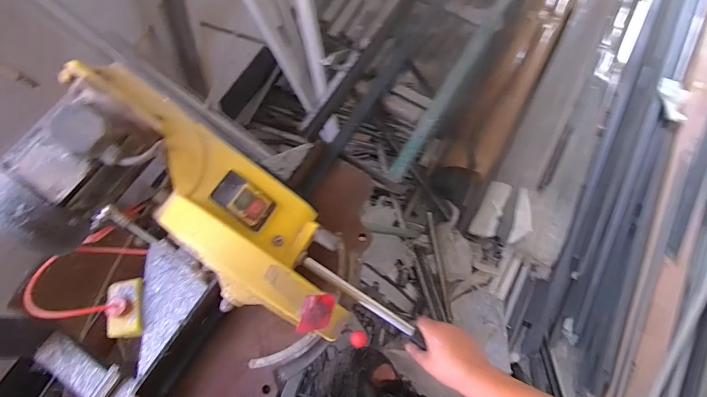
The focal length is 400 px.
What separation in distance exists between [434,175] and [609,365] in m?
0.843

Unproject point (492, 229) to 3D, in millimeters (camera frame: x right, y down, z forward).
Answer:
(503, 111, 1468)

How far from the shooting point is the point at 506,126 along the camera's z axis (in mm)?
1488

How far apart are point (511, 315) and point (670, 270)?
1.937 ft

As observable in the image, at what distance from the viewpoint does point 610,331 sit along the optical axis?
4.580 ft

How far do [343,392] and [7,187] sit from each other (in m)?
1.128

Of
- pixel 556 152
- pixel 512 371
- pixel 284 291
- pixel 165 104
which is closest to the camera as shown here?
pixel 284 291

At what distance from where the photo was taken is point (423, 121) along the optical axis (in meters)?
0.896

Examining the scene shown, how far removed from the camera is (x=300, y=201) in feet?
2.109

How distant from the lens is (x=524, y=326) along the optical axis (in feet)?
4.647

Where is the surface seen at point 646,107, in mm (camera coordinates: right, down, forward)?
(1222, -383, 1716)

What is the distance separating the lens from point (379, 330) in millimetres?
1379

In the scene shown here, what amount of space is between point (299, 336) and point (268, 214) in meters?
0.272

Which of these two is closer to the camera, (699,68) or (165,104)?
(165,104)

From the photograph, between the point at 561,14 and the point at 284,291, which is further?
the point at 561,14

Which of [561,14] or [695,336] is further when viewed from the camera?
[561,14]

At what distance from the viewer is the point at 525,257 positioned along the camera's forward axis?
1.471m

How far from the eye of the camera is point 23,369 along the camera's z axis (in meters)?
1.188

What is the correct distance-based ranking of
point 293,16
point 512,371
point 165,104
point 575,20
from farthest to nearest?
point 575,20 → point 512,371 → point 293,16 → point 165,104

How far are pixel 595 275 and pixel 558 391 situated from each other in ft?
1.371

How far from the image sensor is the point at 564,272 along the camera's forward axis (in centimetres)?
145.8

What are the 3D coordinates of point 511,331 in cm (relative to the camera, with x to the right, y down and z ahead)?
(54.0, 45.6, 140.6)

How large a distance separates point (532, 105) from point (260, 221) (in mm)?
1428
